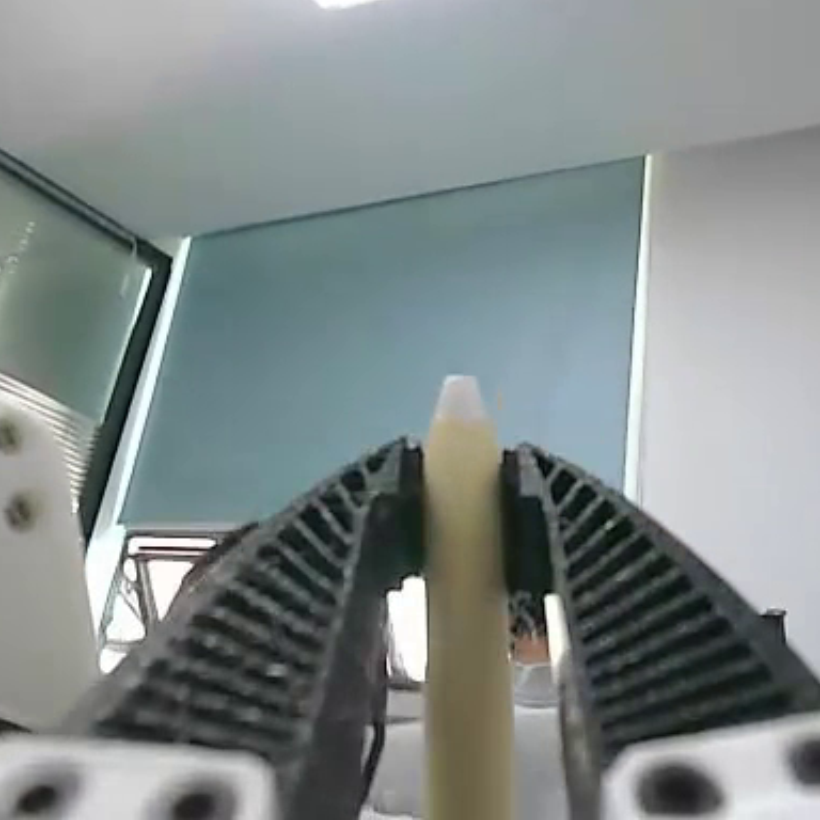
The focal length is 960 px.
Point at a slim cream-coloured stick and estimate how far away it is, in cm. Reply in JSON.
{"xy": [468, 707], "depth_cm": 13.3}
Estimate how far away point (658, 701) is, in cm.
8.4
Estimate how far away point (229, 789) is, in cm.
7.1
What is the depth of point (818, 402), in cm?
247.1
